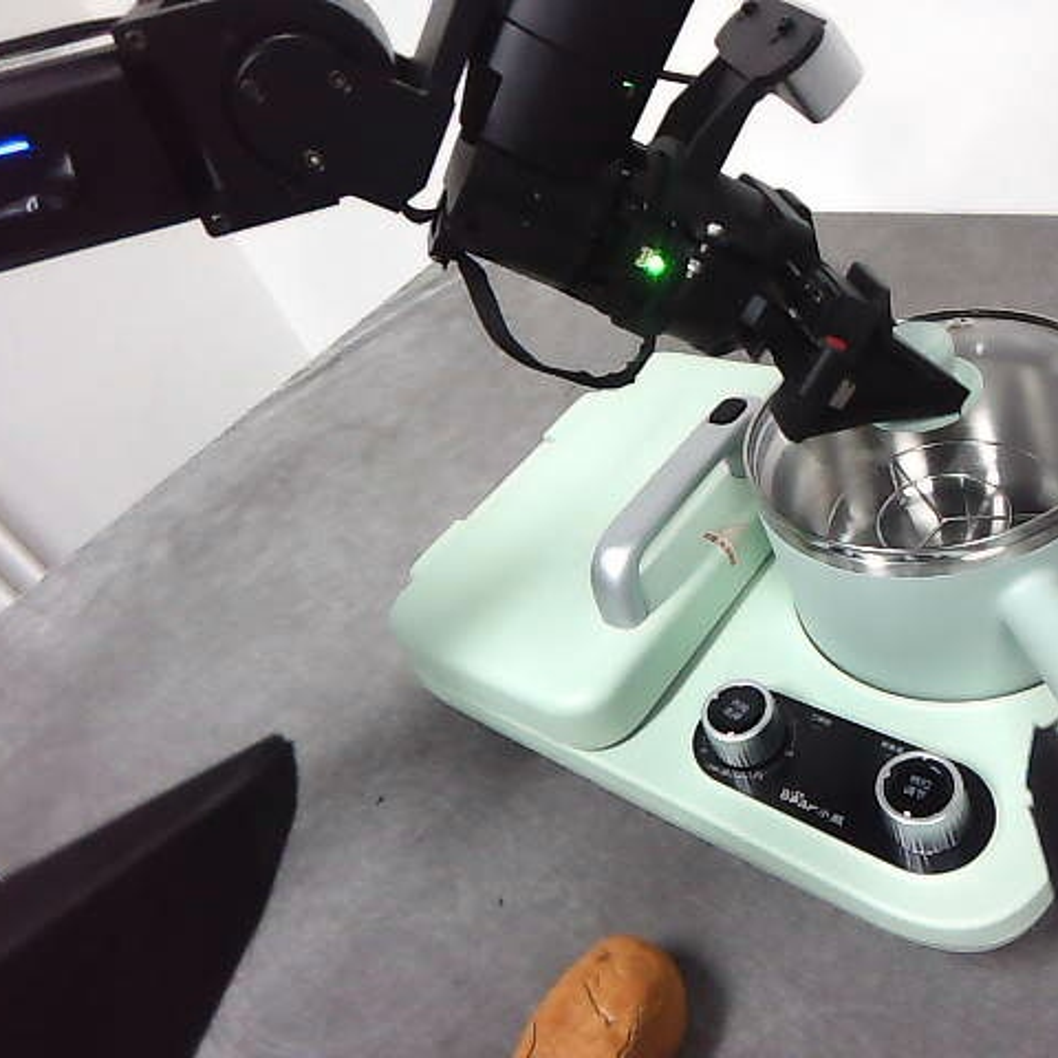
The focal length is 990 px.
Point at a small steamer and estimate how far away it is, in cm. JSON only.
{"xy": [957, 591], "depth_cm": 37.2}
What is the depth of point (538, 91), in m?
0.297
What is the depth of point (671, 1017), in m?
0.395
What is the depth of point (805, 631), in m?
0.468
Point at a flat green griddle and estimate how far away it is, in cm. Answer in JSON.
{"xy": [558, 574], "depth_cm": 51.0}
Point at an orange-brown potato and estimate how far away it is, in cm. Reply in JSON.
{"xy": [605, 999], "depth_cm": 38.6}
